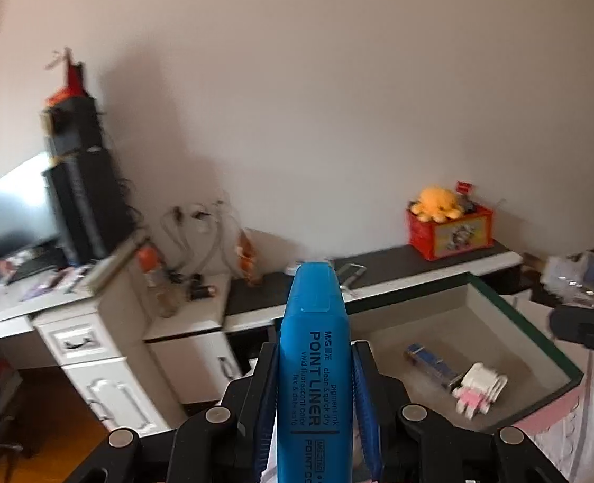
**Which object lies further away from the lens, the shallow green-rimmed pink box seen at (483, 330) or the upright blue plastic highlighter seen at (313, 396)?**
The shallow green-rimmed pink box.

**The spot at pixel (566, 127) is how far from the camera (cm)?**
124 centimetres.

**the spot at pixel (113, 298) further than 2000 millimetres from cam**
No.

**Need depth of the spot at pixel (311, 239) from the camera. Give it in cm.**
133 centimetres.

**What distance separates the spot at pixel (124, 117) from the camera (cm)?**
110 centimetres.

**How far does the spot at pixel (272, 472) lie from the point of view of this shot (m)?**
0.24 metres.

